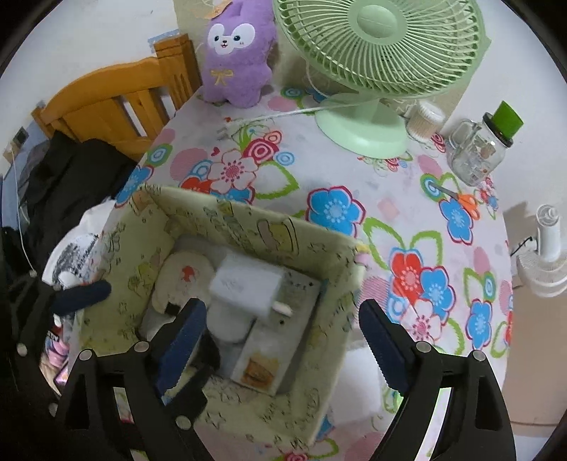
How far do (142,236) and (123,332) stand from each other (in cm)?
9.9

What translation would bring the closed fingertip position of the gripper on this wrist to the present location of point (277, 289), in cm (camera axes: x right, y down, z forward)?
(-0.5, 0.2, 4.9)

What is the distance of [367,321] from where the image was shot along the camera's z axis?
9.9cm

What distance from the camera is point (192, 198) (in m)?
0.155

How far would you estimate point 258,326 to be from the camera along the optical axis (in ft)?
0.608

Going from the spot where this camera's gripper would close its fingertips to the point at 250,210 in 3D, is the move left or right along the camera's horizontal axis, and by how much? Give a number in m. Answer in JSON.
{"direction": "left", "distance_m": 0.023}

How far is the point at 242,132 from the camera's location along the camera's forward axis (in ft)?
1.024

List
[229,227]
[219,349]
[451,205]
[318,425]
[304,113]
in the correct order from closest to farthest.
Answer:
1. [318,425]
2. [229,227]
3. [219,349]
4. [451,205]
5. [304,113]

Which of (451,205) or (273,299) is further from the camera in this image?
(451,205)

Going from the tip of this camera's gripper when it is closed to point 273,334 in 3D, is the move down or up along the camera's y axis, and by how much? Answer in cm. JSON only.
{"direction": "down", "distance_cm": 4.5}

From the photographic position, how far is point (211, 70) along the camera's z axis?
274 mm

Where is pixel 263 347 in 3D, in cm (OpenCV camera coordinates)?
(-1.6, 9.3, 17.8)

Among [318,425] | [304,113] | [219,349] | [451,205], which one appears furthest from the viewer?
[304,113]

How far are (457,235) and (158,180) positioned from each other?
463mm

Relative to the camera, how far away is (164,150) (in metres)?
0.300

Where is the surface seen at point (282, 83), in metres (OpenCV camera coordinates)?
(0.002, -0.337, 0.372)

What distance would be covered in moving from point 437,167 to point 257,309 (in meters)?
0.384

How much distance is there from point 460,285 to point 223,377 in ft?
1.058

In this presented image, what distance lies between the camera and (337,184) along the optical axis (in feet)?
0.915

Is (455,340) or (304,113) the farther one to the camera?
(304,113)

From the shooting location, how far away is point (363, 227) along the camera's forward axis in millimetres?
257

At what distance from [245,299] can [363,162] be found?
10.13 inches

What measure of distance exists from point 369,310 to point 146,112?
0.673 meters

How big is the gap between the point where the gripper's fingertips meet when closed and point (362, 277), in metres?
0.055

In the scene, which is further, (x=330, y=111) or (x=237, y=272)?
(x=330, y=111)

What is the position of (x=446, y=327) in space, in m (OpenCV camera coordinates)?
(0.215, 0.111, 0.209)

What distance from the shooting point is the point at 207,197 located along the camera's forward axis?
6.01 inches
